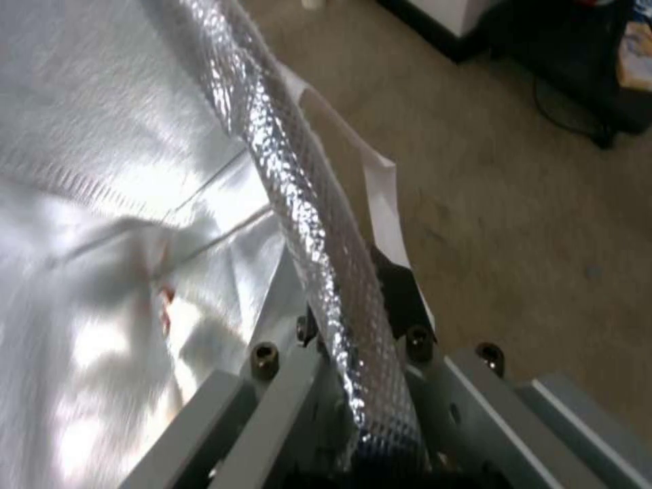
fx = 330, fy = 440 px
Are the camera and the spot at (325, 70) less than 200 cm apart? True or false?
True.
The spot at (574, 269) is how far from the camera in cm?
Approx. 59.7 cm.
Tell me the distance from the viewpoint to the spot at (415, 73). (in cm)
Approx. 87.7 cm.
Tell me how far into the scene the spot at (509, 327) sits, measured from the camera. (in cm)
Approx. 55.1 cm.
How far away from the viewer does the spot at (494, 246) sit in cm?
Approx. 62.5 cm.
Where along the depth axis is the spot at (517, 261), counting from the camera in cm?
Approx. 60.7 cm.
